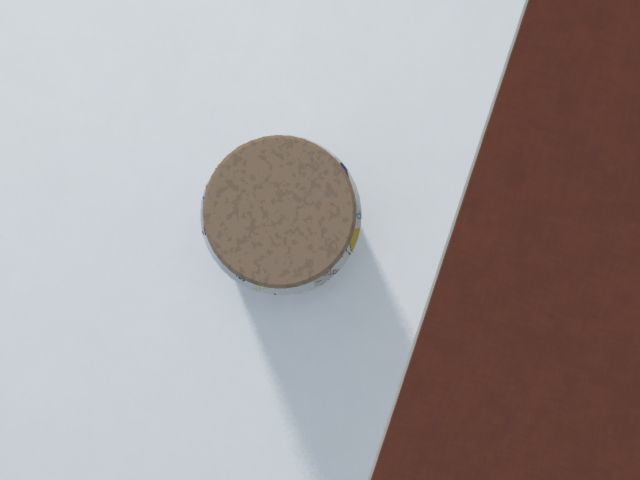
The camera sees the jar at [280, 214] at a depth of 46.4 centimeters.
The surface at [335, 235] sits 46.3 centimeters from the camera.
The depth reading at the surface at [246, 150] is 46.6 centimeters.
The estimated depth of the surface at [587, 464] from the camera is 140.7 centimeters.
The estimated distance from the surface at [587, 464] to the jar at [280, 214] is 110.2 centimeters.
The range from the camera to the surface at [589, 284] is 142.3 centimeters.
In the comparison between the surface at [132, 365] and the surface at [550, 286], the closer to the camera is the surface at [132, 365].
